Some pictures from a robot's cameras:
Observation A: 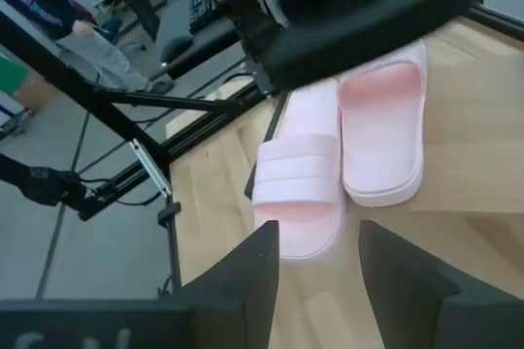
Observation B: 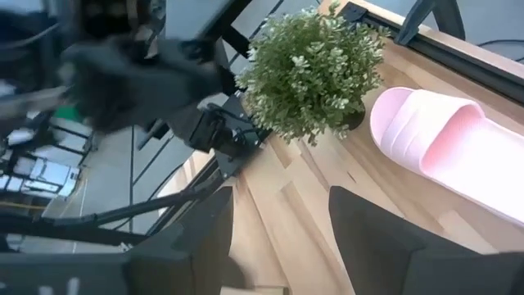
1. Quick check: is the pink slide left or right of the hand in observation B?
Right.
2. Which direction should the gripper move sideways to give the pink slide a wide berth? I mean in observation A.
Left.
